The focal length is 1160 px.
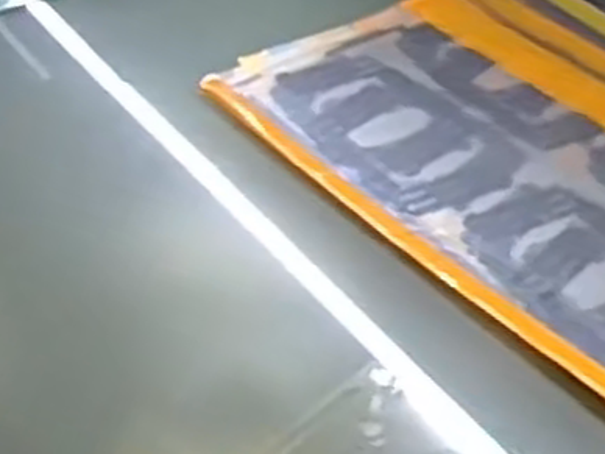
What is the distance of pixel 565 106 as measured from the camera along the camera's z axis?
1000 millimetres

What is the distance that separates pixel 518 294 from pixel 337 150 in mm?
210

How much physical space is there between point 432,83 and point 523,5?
6.39 inches

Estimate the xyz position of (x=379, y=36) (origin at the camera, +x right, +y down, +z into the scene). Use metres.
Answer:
(0.072, -0.178, 1.074)

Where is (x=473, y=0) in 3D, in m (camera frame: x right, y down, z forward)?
(0.166, -0.220, 1.113)

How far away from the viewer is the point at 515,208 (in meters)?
0.895

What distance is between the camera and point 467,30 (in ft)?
3.522

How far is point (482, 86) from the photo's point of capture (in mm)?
1009

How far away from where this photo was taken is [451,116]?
38.41 inches

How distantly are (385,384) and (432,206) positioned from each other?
0.185 meters

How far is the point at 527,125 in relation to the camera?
96.7 cm

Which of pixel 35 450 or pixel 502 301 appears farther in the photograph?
pixel 502 301

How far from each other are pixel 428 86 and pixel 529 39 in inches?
4.75

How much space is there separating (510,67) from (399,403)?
40.2cm

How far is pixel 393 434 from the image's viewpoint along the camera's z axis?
2.399 ft

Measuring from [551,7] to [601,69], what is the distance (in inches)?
4.22

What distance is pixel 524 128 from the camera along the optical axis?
96.4cm

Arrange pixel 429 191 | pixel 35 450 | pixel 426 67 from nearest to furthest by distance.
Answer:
pixel 35 450, pixel 429 191, pixel 426 67

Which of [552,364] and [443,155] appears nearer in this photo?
[552,364]

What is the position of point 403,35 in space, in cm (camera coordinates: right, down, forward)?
(9.5, -18.0, 108.0)

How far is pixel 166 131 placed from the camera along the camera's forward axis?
1.369m

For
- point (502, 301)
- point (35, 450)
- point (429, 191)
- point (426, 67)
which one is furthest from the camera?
point (426, 67)

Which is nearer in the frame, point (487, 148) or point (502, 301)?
point (502, 301)
